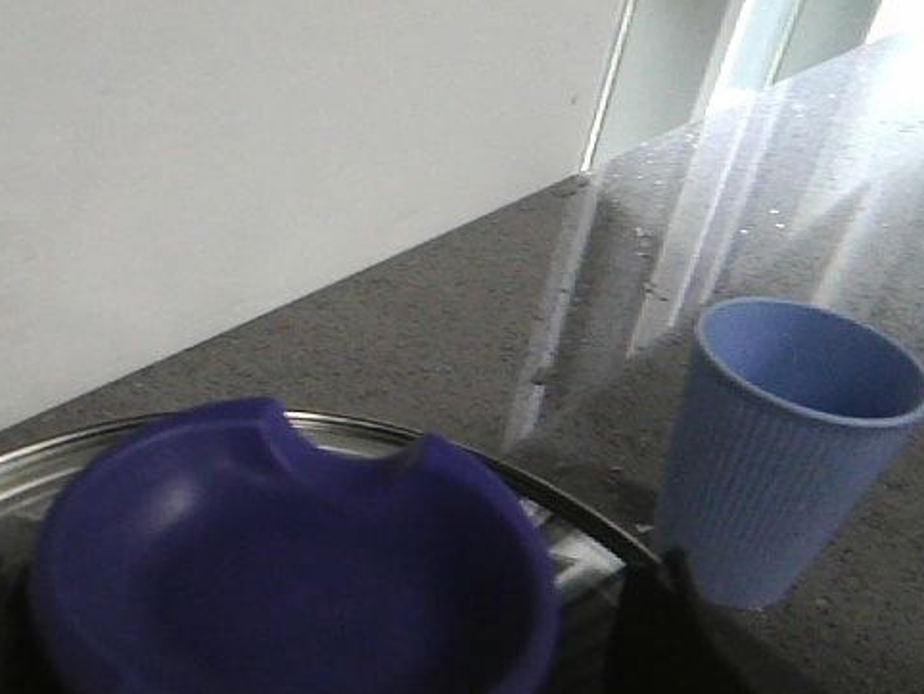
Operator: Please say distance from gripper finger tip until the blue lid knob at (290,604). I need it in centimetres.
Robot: Roughly 0.8 centimetres.
